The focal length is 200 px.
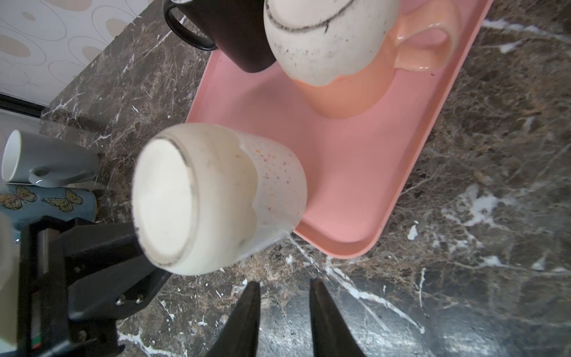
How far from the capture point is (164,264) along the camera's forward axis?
0.108 m

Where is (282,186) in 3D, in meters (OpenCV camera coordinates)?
(-0.002, 0.006, 0.130)

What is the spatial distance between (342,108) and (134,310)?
0.233 meters

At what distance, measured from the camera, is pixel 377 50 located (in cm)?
11.7

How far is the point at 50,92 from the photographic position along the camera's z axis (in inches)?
22.69

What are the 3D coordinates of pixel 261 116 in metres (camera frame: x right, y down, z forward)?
(-0.028, -0.067, 0.236)

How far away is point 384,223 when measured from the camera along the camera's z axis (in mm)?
152

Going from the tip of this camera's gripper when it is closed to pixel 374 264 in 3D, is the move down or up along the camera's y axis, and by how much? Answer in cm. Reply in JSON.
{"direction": "down", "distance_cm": 1.9}

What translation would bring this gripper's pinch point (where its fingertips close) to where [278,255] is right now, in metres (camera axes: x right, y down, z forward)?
(-0.006, 0.027, 0.114)

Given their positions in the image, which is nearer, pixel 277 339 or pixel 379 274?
pixel 379 274

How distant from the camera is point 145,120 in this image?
13.63 inches

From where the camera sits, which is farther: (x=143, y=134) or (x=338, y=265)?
(x=143, y=134)

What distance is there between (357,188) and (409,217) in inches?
1.76

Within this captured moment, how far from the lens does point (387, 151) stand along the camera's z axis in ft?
0.562

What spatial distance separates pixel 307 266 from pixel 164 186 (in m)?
0.145

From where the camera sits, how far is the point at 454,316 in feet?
0.470

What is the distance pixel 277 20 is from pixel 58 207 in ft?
1.478

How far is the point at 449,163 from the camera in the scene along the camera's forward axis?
0.506ft

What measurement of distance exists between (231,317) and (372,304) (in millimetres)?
143

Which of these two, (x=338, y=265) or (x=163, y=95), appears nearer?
(x=338, y=265)

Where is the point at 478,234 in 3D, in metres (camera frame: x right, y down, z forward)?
(0.138, 0.039, 0.142)

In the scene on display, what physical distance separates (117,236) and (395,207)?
21.8cm

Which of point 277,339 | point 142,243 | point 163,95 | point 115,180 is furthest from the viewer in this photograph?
point 115,180

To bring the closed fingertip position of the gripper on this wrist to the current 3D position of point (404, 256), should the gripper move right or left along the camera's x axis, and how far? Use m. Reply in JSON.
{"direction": "right", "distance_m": 0.097}

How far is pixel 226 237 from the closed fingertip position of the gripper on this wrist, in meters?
0.037

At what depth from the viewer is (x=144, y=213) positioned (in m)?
0.118

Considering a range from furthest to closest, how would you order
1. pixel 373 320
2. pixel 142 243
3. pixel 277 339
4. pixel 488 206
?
pixel 277 339
pixel 373 320
pixel 488 206
pixel 142 243
